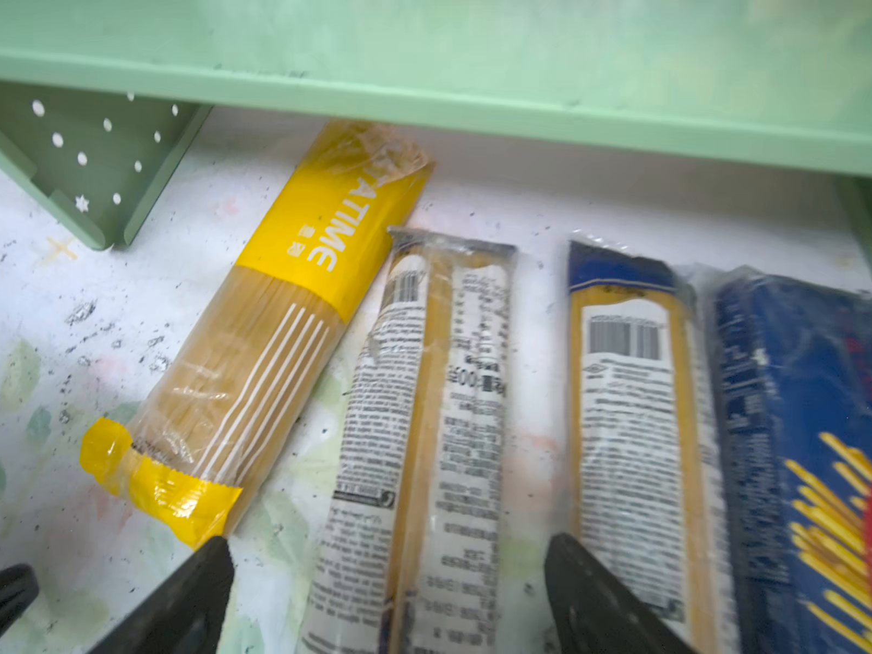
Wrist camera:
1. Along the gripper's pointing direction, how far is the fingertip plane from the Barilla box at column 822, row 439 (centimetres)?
5.7
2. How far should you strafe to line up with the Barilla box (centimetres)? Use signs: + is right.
18.3
